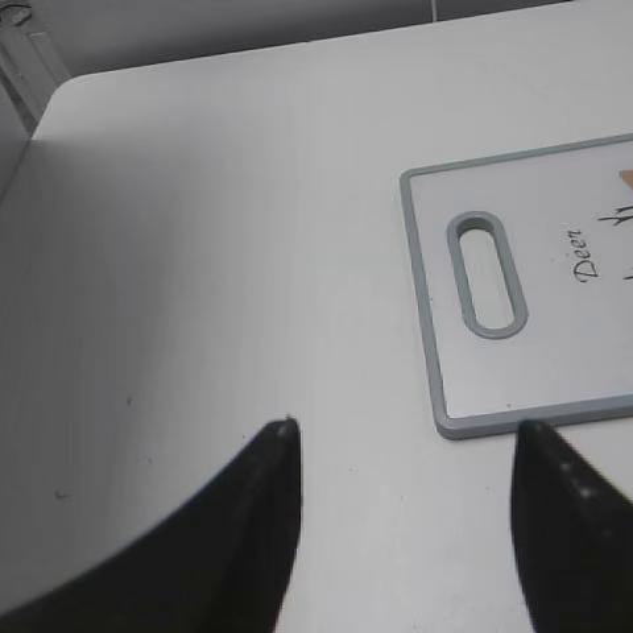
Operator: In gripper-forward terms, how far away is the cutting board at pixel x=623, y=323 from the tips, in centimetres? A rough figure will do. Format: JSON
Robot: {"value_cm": 26}
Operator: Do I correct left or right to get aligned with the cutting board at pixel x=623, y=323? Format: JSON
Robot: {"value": "right"}
